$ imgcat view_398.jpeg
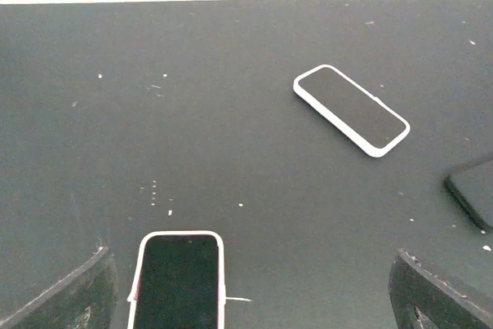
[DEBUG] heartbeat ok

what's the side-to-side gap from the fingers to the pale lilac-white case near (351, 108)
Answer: Right: 12.6 centimeters
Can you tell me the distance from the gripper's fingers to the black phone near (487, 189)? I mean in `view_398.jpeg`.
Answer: About 38.1 centimeters
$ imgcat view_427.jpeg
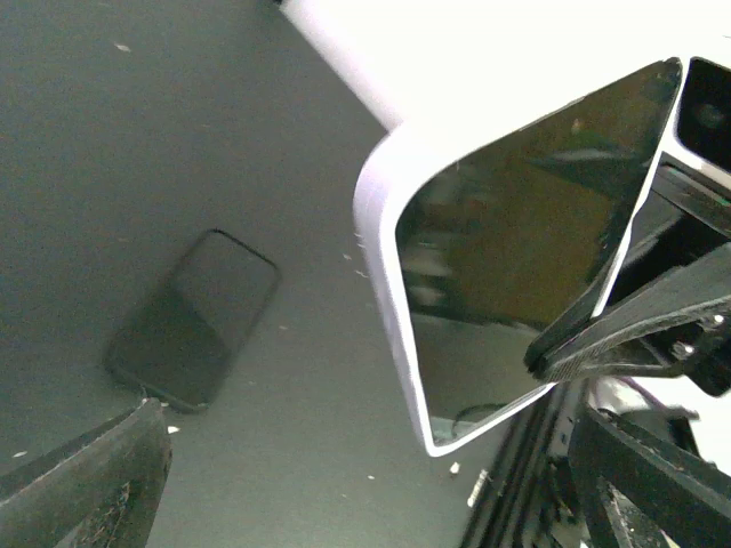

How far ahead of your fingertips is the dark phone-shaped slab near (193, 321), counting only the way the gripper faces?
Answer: About 21.8 centimeters
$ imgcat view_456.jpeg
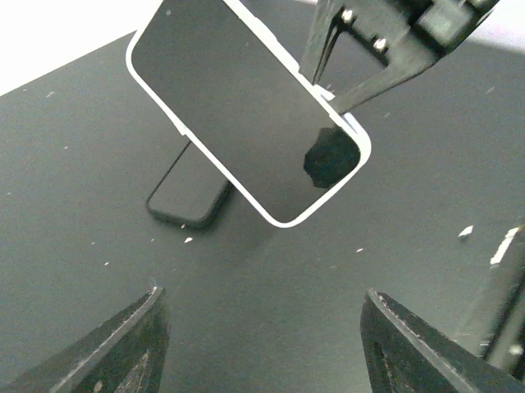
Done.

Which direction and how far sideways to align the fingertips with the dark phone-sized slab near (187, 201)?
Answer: Left: 8.2 centimeters
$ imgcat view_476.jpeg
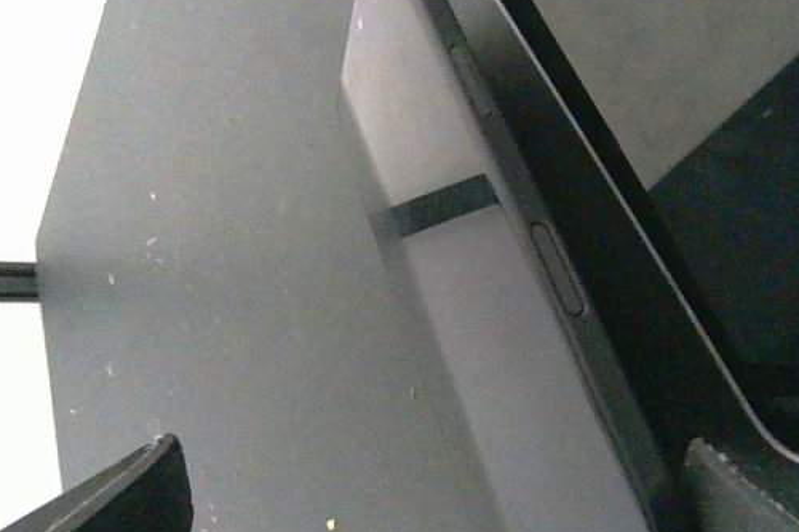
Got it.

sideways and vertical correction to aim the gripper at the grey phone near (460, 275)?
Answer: Right: 0.5 centimeters; up: 1.3 centimeters
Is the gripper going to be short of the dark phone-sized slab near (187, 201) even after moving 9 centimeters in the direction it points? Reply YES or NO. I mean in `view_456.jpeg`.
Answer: YES
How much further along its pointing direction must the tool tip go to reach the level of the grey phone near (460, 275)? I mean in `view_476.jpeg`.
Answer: About 4.4 centimeters
